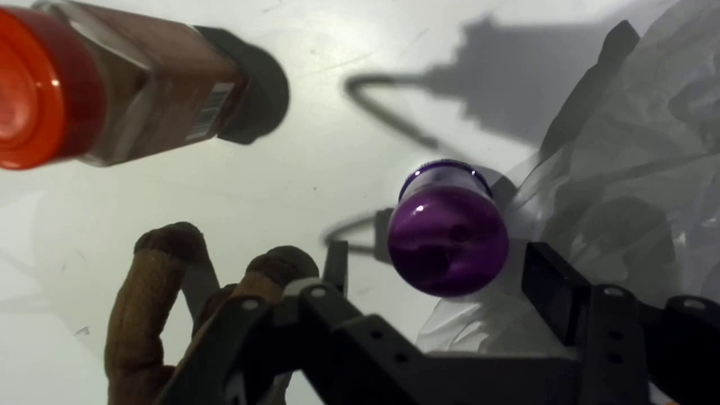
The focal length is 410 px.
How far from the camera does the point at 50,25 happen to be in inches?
4.38

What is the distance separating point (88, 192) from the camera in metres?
0.243

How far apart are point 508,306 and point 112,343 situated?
0.195 metres

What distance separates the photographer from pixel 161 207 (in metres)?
0.237

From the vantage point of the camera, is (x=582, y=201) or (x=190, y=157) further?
(x=190, y=157)

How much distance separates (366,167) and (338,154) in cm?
1.5

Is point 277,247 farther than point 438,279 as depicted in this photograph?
Yes

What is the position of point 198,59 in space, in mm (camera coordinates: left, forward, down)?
(64, 162, -57)

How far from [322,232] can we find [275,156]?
0.047m

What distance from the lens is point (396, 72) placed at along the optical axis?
0.192 m

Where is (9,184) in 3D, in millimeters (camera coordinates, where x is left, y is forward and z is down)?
(215, 252, -12)

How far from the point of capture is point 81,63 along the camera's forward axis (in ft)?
0.370

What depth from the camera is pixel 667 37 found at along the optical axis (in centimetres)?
16.1

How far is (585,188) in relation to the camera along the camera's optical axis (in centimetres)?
18.3

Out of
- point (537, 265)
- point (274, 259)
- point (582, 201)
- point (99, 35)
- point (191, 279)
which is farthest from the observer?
point (191, 279)

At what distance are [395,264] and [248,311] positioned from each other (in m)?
0.066

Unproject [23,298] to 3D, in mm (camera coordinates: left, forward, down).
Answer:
(228, 279, 63)

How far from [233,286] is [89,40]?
0.154 metres

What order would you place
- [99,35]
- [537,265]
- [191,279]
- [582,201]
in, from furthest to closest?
[191,279], [582,201], [537,265], [99,35]

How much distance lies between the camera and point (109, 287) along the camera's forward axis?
0.860 ft

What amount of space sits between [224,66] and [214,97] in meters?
0.016

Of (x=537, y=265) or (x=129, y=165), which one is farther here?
(x=129, y=165)

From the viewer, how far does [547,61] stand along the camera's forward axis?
0.180 m
